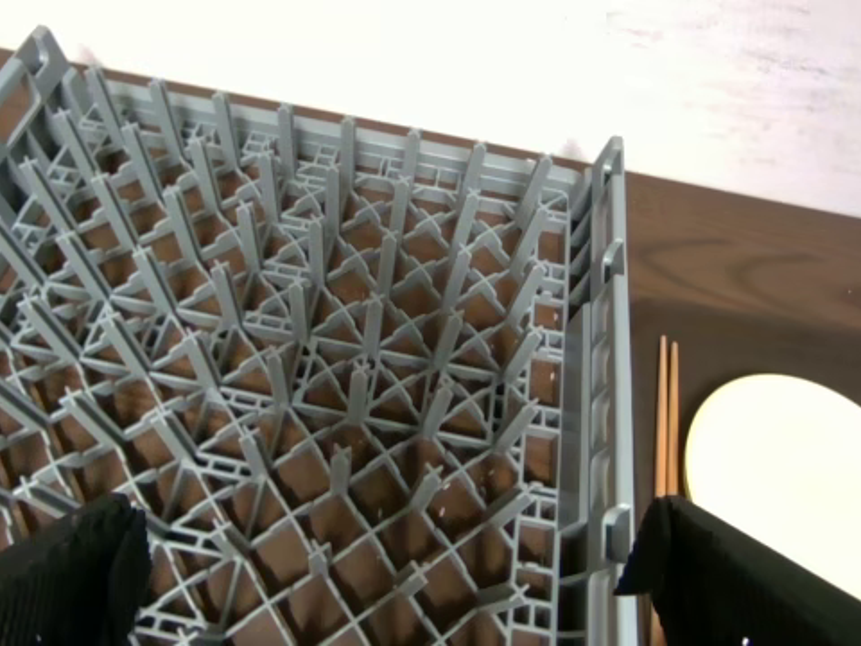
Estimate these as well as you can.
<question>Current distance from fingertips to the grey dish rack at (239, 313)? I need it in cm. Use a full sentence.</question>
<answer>The grey dish rack lies roughly 36.9 cm from the fingertips.</answer>
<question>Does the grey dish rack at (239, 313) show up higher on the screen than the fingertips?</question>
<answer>Yes.</answer>
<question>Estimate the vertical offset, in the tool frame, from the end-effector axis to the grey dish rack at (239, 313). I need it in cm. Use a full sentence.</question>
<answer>The gripper's vertical error to the grey dish rack at (239, 313), expressed in its own frame, is 11.6 cm down.</answer>
